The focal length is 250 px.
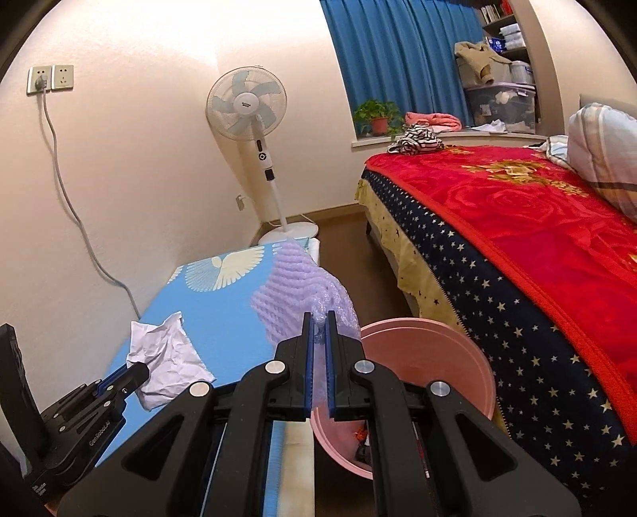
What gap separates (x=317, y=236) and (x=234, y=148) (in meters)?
0.800

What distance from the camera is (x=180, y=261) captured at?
0.760 metres

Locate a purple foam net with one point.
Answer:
(303,290)

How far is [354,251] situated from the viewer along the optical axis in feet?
4.291

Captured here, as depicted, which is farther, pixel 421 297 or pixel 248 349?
pixel 421 297

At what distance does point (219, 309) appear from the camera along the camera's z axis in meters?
0.495

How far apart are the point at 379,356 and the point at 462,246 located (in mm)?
221

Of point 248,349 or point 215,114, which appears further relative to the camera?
point 215,114

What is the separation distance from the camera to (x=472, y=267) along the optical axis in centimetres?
28.0

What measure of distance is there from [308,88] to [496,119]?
1.644m

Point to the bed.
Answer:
(538, 259)

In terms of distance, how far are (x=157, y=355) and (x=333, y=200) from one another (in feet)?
5.201

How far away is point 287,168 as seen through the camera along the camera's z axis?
1.530m

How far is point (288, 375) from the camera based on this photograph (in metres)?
0.074

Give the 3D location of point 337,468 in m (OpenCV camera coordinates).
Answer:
(0.021, 0.235, 0.203)

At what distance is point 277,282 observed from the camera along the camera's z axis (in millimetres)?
175

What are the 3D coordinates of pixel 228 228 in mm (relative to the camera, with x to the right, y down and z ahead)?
(-461, -170, 1199)

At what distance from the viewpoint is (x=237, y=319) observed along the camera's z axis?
0.453 metres

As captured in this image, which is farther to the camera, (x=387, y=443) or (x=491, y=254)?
(x=491, y=254)
